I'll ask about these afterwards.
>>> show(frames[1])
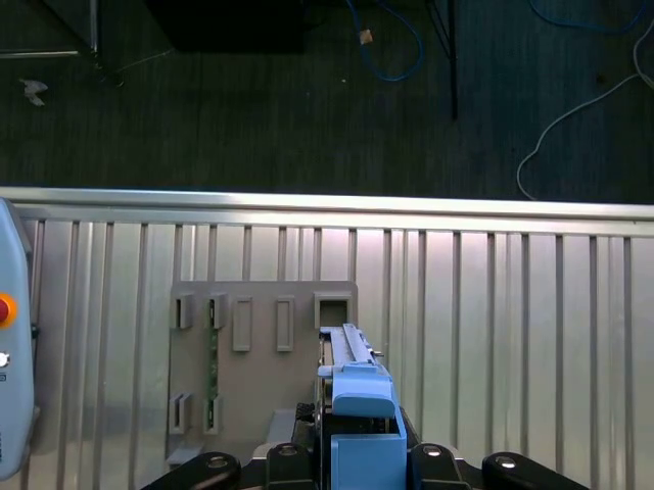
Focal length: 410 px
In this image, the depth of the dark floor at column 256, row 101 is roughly one hundred thirty centimetres.
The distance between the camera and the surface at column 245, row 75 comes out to one hundred thirty-one centimetres.
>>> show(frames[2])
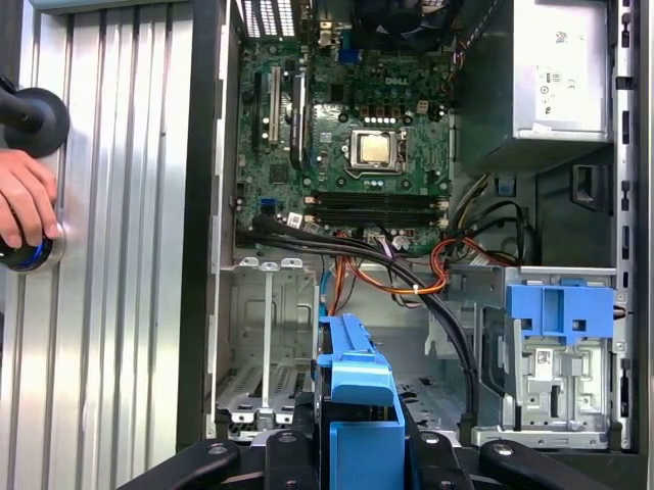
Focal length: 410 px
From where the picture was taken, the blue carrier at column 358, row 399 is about eleven centimetres away.
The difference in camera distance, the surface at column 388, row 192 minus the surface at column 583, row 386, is fifteen centimetres.
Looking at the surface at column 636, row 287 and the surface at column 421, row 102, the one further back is the surface at column 421, row 102.
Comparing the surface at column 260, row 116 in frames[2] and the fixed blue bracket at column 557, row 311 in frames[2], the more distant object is the surface at column 260, row 116 in frames[2].
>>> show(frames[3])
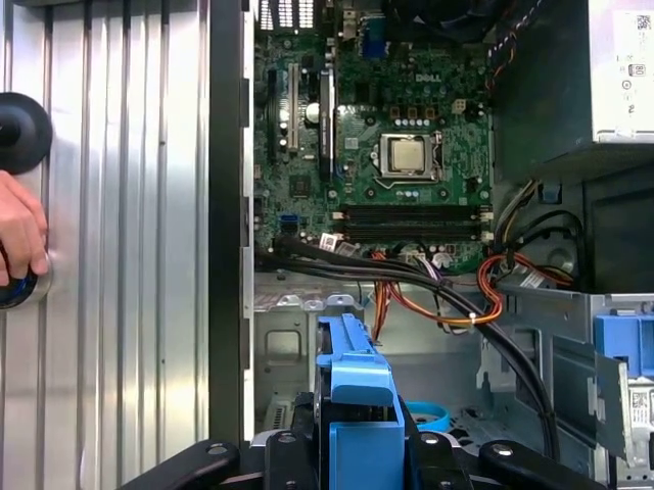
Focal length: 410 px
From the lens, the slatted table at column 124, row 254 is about forty-one centimetres away.
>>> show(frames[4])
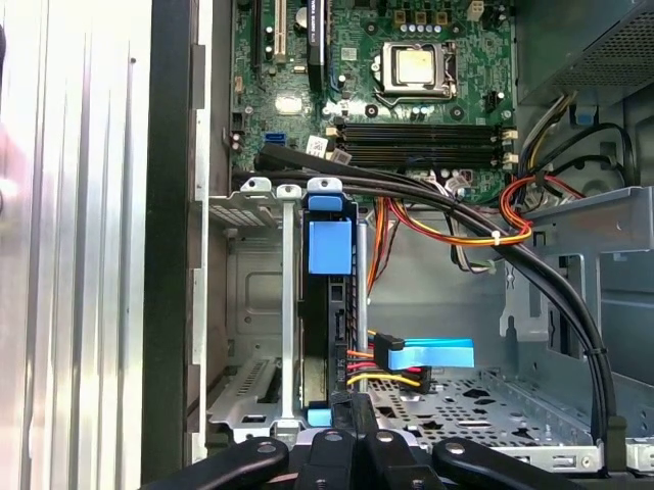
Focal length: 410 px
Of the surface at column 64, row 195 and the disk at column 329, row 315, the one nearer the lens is the disk at column 329, row 315.
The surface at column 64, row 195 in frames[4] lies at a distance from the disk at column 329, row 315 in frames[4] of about twenty-nine centimetres.
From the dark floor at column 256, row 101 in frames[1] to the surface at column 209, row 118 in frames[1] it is sixteen centimetres.
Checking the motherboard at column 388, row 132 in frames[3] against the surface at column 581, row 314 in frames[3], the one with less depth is the surface at column 581, row 314 in frames[3].
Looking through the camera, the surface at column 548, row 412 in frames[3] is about twenty-nine centimetres away.
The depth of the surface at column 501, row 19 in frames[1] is one hundred thirty-three centimetres.
